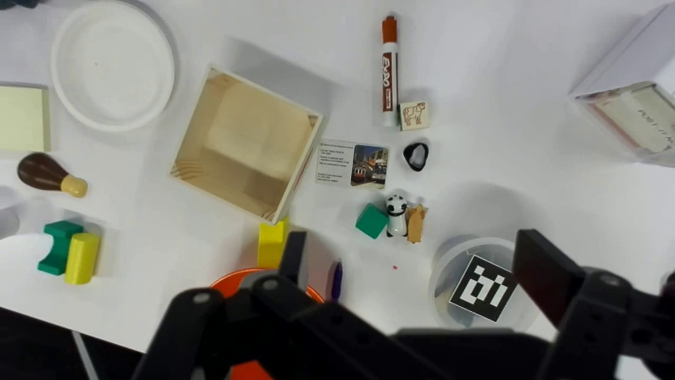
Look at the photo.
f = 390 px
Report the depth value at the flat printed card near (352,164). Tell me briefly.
47.5 cm, roughly.
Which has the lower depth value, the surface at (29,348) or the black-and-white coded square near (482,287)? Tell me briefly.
The black-and-white coded square near (482,287).
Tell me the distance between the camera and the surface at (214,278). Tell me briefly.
51.3 cm from the camera.
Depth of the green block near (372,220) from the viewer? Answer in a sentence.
Its depth is about 45.7 cm.
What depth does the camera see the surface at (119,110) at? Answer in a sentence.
The surface at (119,110) sits about 47.9 cm away.
